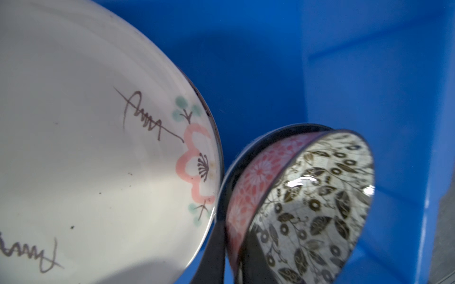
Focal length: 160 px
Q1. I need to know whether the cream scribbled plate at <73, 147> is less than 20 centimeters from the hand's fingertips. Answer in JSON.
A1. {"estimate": true}

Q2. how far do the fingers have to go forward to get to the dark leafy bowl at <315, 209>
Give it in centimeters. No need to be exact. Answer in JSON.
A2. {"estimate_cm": 3}

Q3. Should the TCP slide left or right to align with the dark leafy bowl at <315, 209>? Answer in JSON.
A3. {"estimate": "right"}

